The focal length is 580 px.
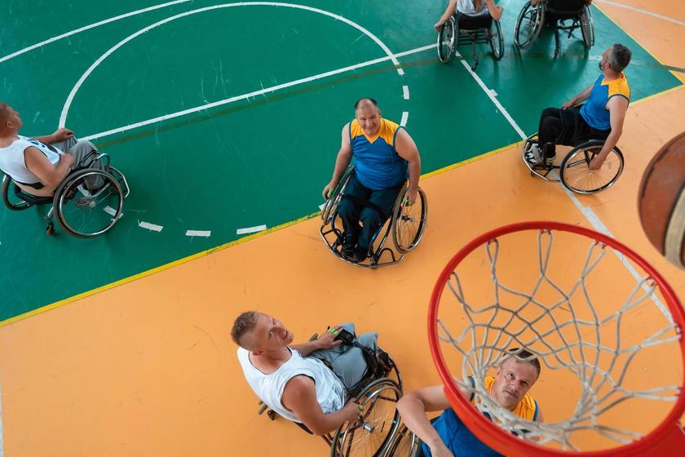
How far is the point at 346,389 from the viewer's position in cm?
346

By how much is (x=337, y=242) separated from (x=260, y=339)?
1.66 m

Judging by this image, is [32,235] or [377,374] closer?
[377,374]

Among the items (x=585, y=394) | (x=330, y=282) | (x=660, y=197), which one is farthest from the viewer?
(x=330, y=282)

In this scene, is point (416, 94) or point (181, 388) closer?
point (181, 388)

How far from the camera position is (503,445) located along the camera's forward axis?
1995 mm

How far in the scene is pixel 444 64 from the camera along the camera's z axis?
6109mm

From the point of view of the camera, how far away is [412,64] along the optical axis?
6131 mm

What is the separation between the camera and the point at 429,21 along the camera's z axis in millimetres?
6624

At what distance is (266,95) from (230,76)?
1.63ft

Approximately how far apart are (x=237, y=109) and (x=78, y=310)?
2.34m

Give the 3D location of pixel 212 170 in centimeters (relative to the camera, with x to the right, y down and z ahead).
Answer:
(-112, -51, 535)

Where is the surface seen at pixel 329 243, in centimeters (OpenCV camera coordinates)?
(-8, 12, 469)

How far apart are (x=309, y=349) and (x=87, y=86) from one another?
4.08 m

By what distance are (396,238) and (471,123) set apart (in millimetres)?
1843

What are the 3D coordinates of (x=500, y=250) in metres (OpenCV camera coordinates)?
(1.28, 0.18, 4.57)

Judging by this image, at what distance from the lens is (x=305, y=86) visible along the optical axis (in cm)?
596

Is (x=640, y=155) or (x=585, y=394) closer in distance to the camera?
(x=585, y=394)

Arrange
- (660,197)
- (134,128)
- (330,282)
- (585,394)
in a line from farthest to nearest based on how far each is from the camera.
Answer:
(134,128) → (330,282) → (585,394) → (660,197)

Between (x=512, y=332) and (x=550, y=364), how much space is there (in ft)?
1.12

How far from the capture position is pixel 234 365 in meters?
4.16

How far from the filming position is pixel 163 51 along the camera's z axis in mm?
6457

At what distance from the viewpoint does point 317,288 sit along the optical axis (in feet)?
14.7
